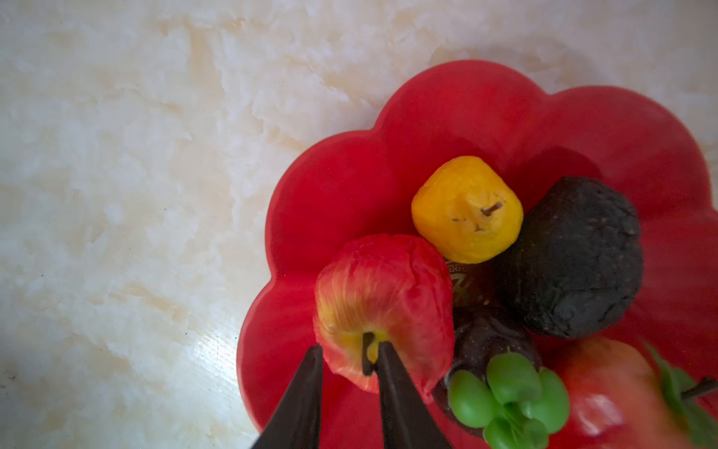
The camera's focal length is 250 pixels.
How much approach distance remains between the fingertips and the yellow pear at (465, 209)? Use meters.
0.047 m
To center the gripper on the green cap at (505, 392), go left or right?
Right
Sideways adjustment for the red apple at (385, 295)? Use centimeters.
Right: 1.4 cm
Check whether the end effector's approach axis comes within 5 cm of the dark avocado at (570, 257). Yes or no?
No
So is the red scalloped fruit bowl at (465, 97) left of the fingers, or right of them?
Right
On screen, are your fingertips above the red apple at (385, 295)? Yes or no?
No
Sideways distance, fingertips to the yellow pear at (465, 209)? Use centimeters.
Right: 5.5 cm
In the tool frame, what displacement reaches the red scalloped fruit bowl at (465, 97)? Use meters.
Right: 0.058 m, up: 0.081 m and forward: 0.079 m
